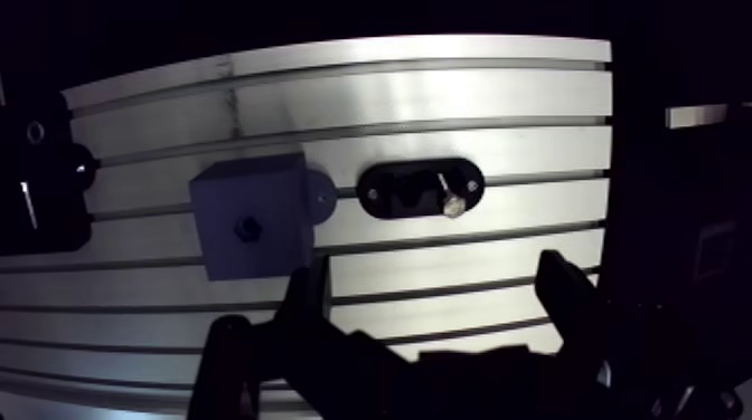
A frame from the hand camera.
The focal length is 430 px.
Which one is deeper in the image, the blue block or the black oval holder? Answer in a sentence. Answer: I'd go with the black oval holder.
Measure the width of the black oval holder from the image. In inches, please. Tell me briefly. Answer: 1.8 inches or so.
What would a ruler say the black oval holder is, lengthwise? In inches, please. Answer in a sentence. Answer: It comes to about 4.1 inches.
